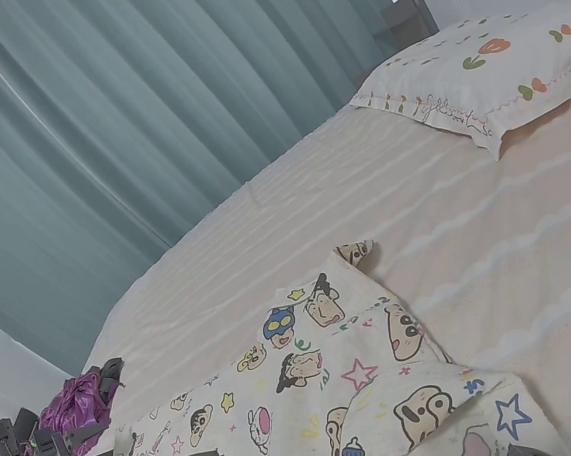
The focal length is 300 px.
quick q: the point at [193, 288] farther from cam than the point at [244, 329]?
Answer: Yep
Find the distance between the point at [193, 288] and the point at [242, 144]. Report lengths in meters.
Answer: 0.966
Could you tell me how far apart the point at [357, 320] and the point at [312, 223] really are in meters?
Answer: 0.300
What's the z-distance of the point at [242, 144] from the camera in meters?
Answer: 1.520
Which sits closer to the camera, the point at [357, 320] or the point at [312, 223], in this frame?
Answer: point at [357, 320]
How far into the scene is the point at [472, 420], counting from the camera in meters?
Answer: 0.132
